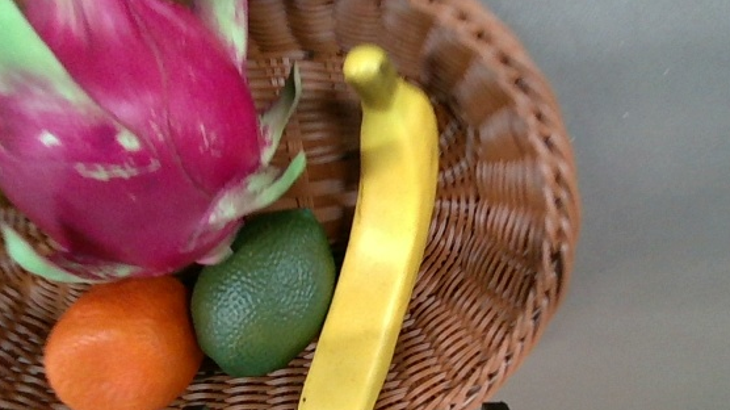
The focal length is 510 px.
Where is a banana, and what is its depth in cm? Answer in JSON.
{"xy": [398, 137], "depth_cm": 21.3}
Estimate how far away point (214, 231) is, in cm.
19.7
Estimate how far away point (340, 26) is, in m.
0.232
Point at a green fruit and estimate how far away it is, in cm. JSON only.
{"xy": [259, 302], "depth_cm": 23.1}
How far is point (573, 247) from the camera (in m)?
0.224
